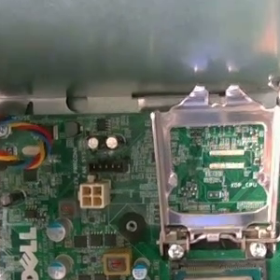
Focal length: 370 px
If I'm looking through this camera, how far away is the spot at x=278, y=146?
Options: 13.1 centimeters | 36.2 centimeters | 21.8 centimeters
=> 13.1 centimeters
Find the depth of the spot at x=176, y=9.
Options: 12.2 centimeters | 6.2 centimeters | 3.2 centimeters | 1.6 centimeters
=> 6.2 centimeters
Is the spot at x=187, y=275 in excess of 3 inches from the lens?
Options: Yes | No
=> Yes
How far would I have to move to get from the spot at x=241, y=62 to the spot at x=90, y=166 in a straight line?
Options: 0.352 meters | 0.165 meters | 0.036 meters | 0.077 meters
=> 0.077 meters
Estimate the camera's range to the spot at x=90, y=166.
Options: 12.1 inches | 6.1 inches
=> 6.1 inches
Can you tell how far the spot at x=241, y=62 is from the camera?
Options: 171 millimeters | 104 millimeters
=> 104 millimeters
